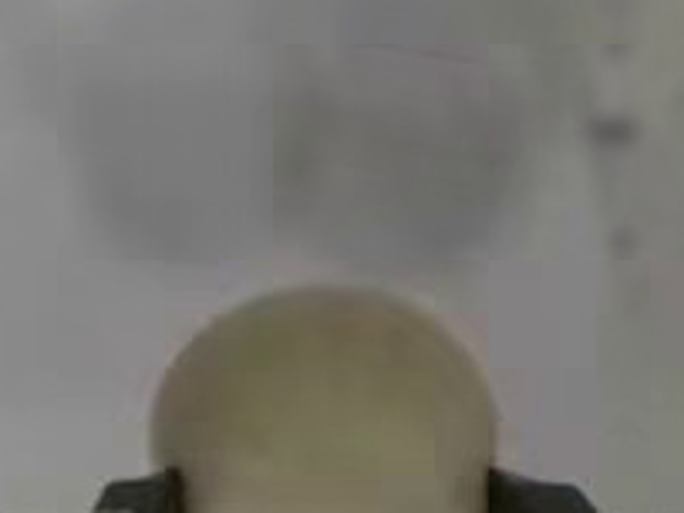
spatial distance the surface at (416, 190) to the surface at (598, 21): 3.5 inches
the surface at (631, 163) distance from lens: 15.0 inches
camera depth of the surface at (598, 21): 14.8 inches
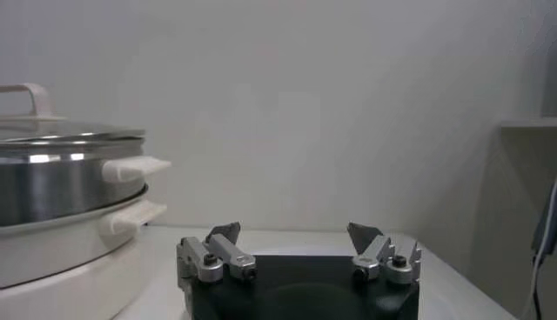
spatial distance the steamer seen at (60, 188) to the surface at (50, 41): 22.2 inches
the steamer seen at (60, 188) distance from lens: 10.6 inches
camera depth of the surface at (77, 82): 25.4 inches
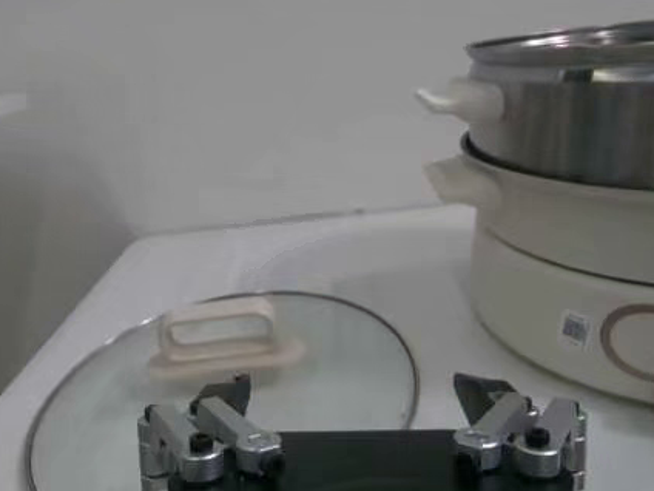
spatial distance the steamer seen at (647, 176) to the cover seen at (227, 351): 11.1 inches
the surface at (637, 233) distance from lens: 10.8 inches
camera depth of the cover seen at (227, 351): 14.4 inches
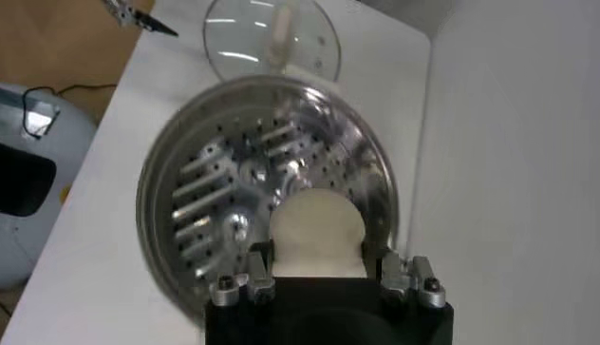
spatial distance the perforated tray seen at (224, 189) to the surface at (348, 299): 10.7 inches
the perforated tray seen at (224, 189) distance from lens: 15.4 inches
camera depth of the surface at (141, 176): 12.1 inches
